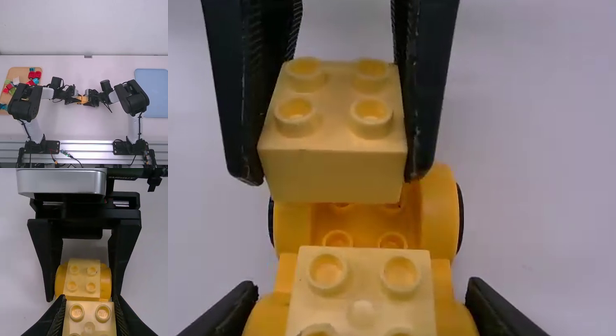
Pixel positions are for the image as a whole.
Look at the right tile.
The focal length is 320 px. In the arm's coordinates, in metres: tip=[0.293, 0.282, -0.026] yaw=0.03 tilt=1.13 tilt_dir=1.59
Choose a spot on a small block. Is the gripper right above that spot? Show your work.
Small block: at (360, 314)
Where the gripper would land: (362, 299)
Offset right in the picture ≈ 0.000 m
Offset up in the picture ≈ -0.012 m
Picture right, in the arm's axes = (cos(yaw), sin(yaw)) = (cos(0.03), sin(0.03)) = (1.000, 0.030)
Picture up, in the arm's axes = (-sin(yaw), cos(yaw)) = (-0.030, 1.000)
Move = offset right * picture right + offset up * picture up = 0.000 * (1.000, 0.030) + (-0.012) * (-0.030, 1.000) = (0.000, -0.012) m
Target = tip + move = (0.293, 0.282) + (0.000, -0.012) = (0.293, 0.270) m
Length of the move = sqrt(0.000^2 + (-0.012)^2) = 0.012 m
Lined up (within 0.02 m)? 0.012 < 0.02, so yes
